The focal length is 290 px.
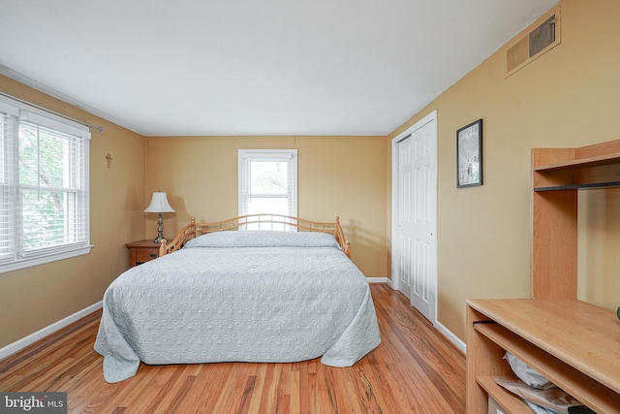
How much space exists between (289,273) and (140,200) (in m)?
3.07

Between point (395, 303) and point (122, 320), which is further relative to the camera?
point (395, 303)

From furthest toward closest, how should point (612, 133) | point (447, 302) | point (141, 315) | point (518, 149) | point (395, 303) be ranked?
point (395, 303) → point (447, 302) → point (141, 315) → point (518, 149) → point (612, 133)

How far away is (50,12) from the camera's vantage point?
161 centimetres

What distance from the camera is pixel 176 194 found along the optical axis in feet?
14.3

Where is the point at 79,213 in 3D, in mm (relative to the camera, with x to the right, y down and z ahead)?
(-2504, 74, 3160)

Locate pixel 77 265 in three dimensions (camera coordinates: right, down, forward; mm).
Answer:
(-2486, 623, 3111)

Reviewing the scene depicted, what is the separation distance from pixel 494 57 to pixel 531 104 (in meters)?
0.54

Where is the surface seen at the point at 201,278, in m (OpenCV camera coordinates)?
(-0.84, 0.56, 2.27)

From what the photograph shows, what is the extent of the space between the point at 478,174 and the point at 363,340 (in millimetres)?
1553

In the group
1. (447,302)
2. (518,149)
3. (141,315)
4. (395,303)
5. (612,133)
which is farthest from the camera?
(395,303)

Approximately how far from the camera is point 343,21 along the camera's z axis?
5.53 feet

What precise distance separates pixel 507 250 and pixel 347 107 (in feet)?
6.70

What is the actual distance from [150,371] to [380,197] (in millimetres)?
3477

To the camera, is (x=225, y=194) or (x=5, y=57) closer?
(x=5, y=57)

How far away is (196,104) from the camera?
9.98 ft

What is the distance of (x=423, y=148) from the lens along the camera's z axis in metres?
3.25

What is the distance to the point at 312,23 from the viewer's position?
66.9 inches

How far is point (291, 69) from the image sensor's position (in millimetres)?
2268

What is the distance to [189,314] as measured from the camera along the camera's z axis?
219cm

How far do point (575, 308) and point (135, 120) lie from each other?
14.3ft

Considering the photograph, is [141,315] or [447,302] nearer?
[141,315]

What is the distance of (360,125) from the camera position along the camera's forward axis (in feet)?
12.7
